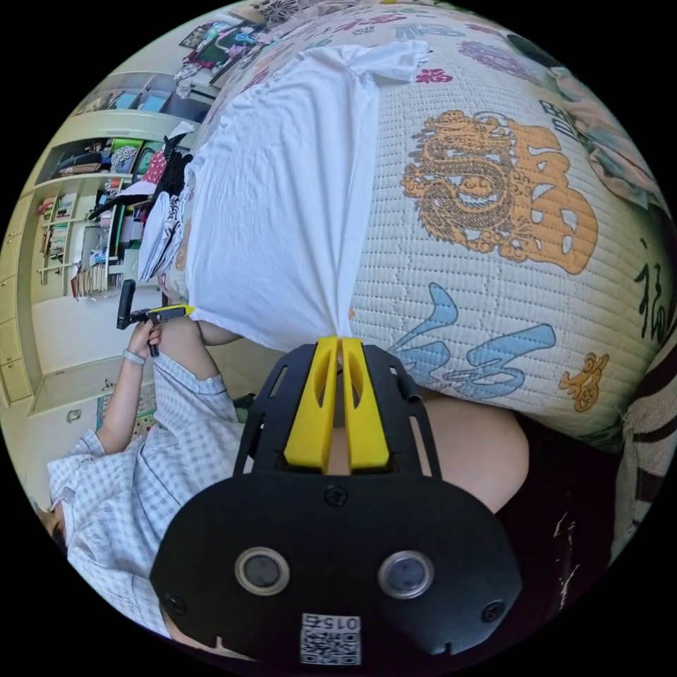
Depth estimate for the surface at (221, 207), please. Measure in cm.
28.1 cm
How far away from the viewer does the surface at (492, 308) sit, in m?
0.112 m
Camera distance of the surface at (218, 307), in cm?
33.1 cm
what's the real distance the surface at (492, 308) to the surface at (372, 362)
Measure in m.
0.097 m
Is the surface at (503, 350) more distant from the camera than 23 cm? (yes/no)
no
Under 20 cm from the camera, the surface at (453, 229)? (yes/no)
yes
